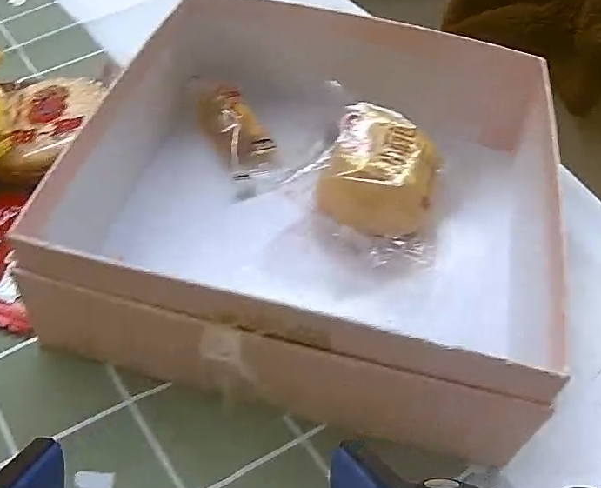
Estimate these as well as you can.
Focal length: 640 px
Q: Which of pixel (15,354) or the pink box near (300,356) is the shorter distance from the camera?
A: The pink box near (300,356).
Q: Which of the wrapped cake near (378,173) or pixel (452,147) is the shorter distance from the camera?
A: The wrapped cake near (378,173).
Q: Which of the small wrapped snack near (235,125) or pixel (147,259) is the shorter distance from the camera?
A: Pixel (147,259).
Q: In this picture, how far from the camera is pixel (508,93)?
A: Roughly 13.4 inches.
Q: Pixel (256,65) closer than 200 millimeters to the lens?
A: No.
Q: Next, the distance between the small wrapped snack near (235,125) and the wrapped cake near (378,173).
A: Roughly 3.5 inches.
